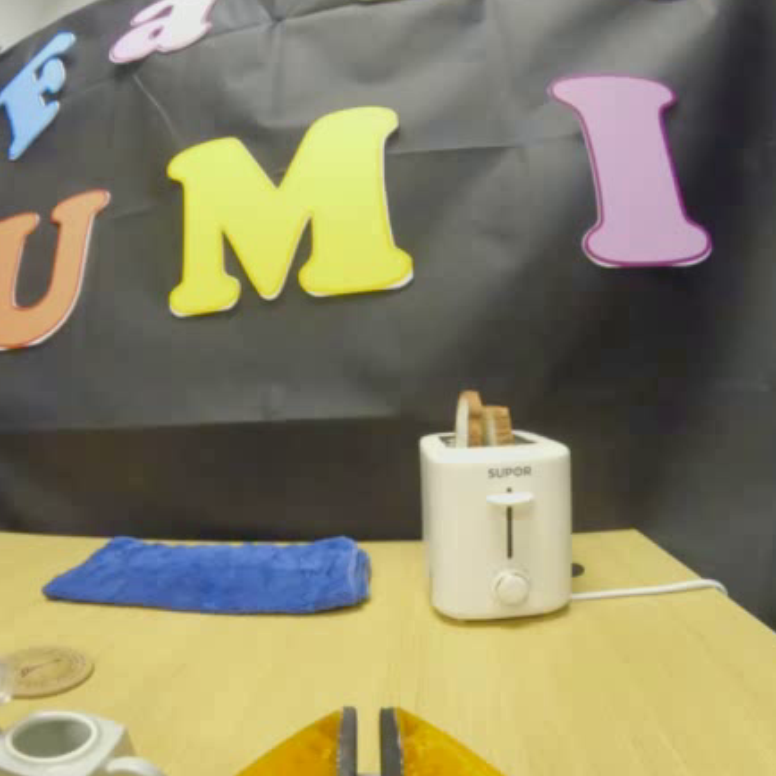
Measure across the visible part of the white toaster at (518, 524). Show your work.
True size ≈ 12.7 cm
Opposite edges: (422, 527), (570, 523)
Size in pixels = sqrt((570 - 422)^2 + (527 - 523)^2) = 148 px
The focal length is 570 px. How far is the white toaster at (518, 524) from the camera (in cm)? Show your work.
Distance from the camera = focal length * true size / size in pixels = 570 * 12.7 / 148 = 48.9 cm
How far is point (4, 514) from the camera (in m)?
0.874
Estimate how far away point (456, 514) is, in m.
0.463
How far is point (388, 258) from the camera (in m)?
0.677
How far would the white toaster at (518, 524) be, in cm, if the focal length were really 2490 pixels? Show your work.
Distance from the camera = focal length * true size / size in pixels = 2490 * 12.7 / 148 = 213.7 cm
